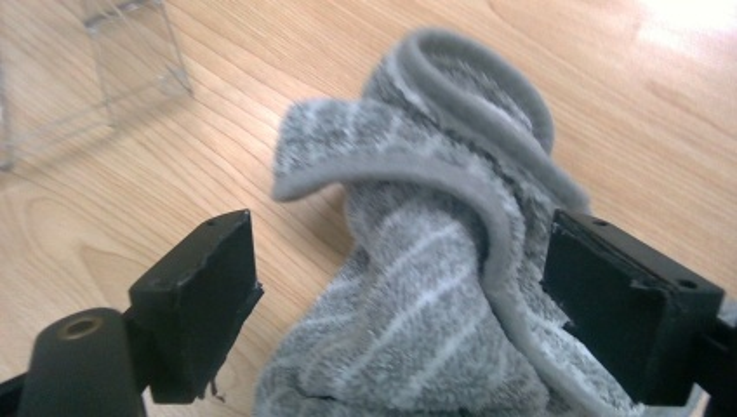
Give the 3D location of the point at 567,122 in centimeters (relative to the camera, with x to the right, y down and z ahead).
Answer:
(9.7, -4.1, 18.2)

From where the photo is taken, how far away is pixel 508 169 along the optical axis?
4.94 inches

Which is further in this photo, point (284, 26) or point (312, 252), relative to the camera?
point (284, 26)

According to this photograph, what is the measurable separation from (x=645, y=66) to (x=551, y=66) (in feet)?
0.150

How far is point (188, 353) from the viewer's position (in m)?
0.065

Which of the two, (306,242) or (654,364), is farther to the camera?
(306,242)

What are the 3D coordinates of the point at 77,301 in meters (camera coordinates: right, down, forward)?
(-0.133, 0.043, 0.171)

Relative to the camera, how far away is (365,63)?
20.1cm

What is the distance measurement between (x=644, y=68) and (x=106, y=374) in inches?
9.46

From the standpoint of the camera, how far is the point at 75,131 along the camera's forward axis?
0.202 m

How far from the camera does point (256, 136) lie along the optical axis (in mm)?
192

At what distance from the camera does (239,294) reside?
8.5 cm

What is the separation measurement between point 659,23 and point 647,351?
0.680ft

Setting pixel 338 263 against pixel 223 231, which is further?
pixel 338 263

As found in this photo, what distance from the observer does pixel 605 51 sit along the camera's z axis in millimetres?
193

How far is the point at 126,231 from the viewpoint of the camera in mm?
181

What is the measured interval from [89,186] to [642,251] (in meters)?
0.228

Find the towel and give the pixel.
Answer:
(418,216)
